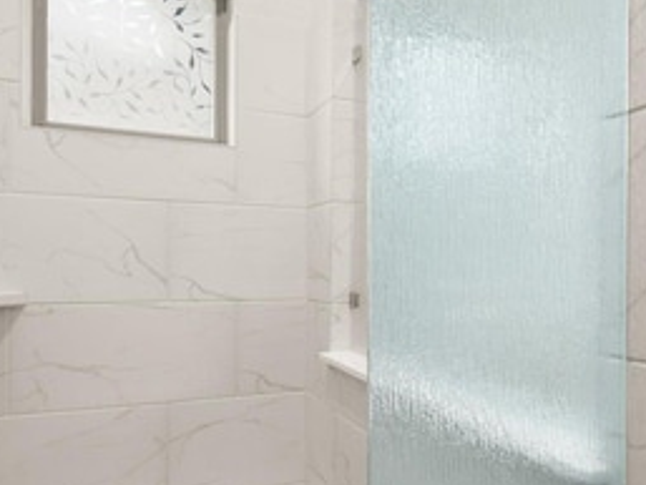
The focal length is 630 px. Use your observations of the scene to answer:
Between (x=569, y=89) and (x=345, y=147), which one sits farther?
(x=345, y=147)

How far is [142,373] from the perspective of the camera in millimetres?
1822

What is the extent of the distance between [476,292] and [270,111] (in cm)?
147

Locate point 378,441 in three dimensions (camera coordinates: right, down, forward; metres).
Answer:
(0.05, 0.18, 0.57)

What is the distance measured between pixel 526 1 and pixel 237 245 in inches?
54.9

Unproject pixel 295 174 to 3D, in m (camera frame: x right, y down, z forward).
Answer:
(-0.06, -0.20, 1.97)

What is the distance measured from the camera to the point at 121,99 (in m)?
1.94

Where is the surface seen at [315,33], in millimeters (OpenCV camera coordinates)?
(-1, -609, 1921)

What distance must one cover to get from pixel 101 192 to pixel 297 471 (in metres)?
0.97

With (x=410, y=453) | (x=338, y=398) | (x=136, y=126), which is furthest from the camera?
(x=136, y=126)

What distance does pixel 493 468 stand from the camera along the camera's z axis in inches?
23.2

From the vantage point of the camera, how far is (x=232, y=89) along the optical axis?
194cm

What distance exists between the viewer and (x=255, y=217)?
193 cm

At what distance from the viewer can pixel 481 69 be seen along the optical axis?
597 mm

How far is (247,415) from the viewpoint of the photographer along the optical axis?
1893 mm

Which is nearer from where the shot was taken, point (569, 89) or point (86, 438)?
point (569, 89)

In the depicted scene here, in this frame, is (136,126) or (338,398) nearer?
(338,398)

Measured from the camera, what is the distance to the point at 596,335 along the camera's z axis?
63 centimetres

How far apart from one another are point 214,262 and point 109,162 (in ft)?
1.25

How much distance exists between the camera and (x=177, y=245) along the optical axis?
1.87 meters

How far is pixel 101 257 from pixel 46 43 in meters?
0.61

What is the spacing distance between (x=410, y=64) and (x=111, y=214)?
55.3 inches

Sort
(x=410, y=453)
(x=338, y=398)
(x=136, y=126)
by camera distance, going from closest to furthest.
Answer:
1. (x=410, y=453)
2. (x=338, y=398)
3. (x=136, y=126)
